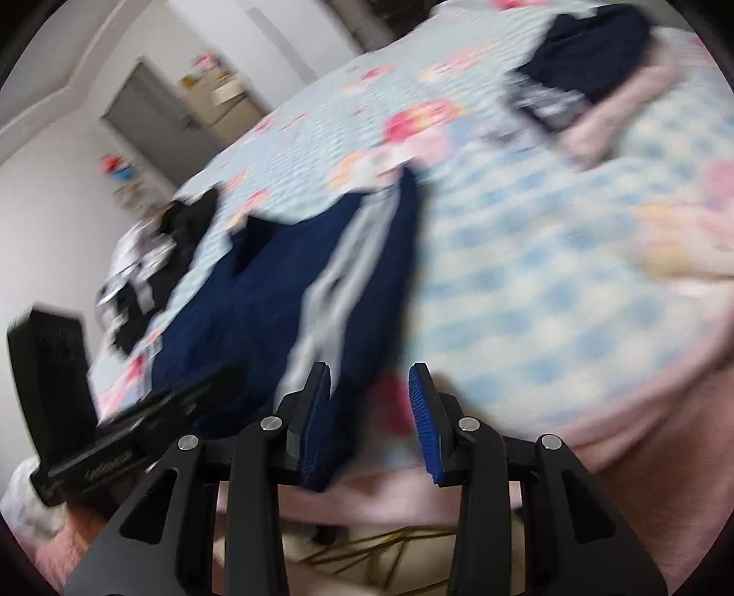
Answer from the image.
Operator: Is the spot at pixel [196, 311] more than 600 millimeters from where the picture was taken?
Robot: No
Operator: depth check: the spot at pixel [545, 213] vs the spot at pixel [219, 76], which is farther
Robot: The spot at pixel [219, 76]
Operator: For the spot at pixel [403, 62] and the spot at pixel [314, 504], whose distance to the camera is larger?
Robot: The spot at pixel [403, 62]
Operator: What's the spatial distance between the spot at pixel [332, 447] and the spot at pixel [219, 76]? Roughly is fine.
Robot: Around 2373 millimeters
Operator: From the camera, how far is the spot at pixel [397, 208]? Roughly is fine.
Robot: Around 187 millimeters
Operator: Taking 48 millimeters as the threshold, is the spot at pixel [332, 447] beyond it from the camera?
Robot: Yes
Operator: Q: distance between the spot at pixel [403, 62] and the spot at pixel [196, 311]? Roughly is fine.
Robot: Around 787 millimeters
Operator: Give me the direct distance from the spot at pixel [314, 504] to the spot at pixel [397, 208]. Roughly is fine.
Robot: Around 188 millimeters
